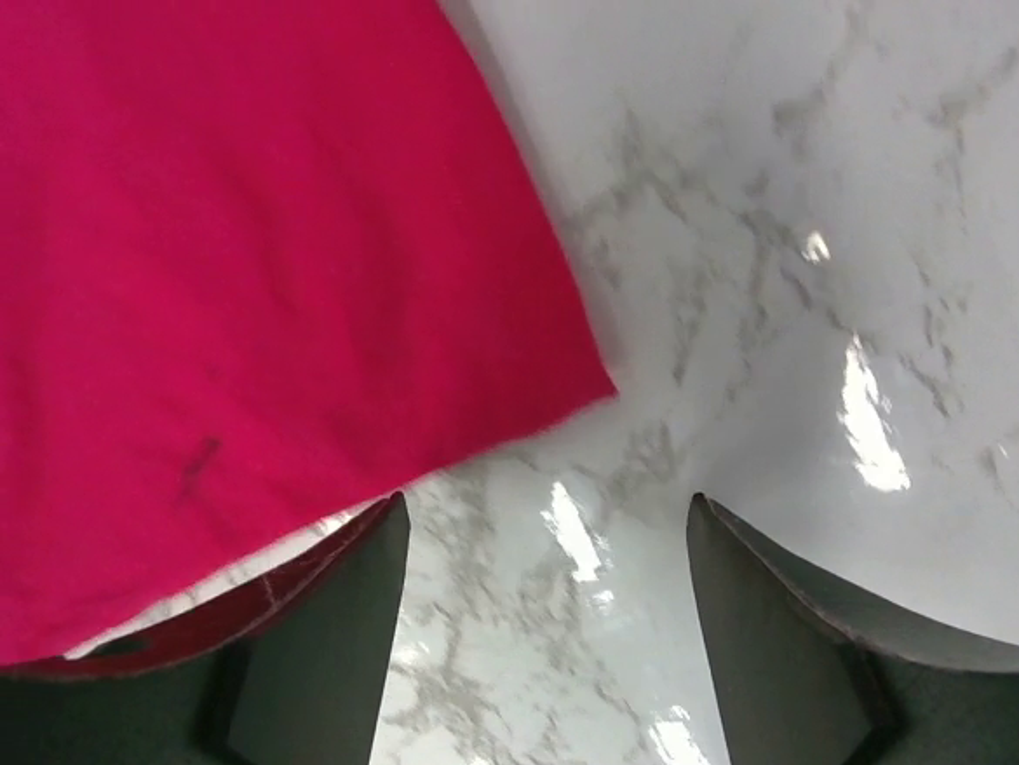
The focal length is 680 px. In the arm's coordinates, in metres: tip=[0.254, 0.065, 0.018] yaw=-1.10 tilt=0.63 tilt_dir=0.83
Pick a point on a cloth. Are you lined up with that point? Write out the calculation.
Cloth: pixel (288, 291)
Going straight down, the gripper lands at: (556, 496)
Offset right in the image ≈ -0.063 m
Offset up in the image ≈ 0.046 m
Image right, in the arm's axes = (cos(yaw), sin(yaw)) = (cos(-1.10), sin(-1.10)) = (0.454, -0.891)
Image up, in the arm's axes = (-sin(yaw), cos(yaw)) = (0.891, 0.454)
Move = offset right × image right + offset up × image up = -0.063 × (0.454, -0.891) + 0.046 × (0.891, 0.454) = (0.012, 0.077) m
Goal = tip + move = (0.254, 0.065) + (0.012, 0.077) = (0.266, 0.142) m
Length of the move = √(0.012² + 0.077²) = 0.078 m
Lined up (within 0.02 m)? 0.078 ≥ 0.02, so no
